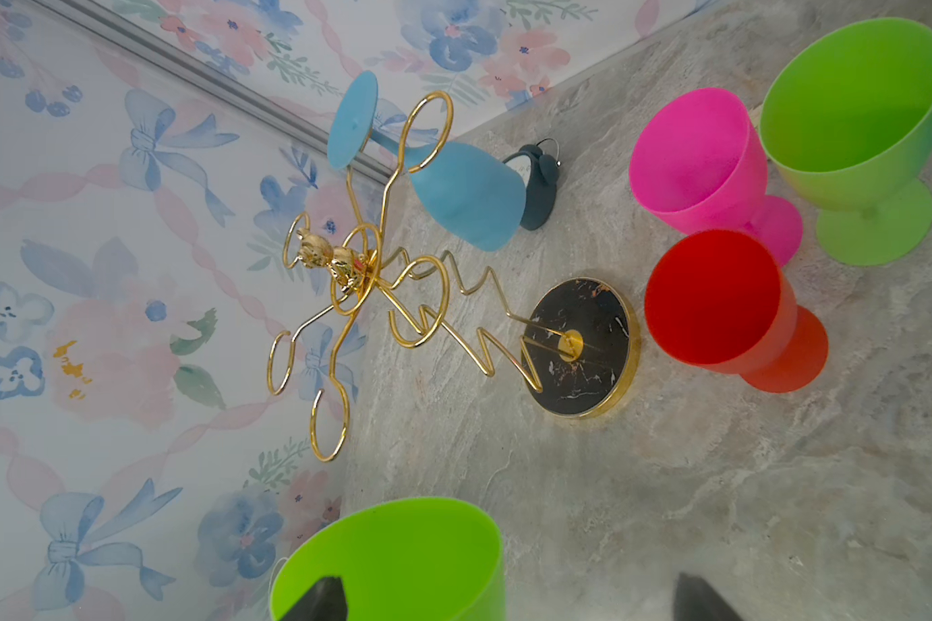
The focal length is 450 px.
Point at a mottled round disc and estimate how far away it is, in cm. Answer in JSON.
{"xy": [580, 305], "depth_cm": 52.8}
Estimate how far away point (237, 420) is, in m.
0.768
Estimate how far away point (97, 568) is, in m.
0.633
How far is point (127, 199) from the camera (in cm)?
67.5
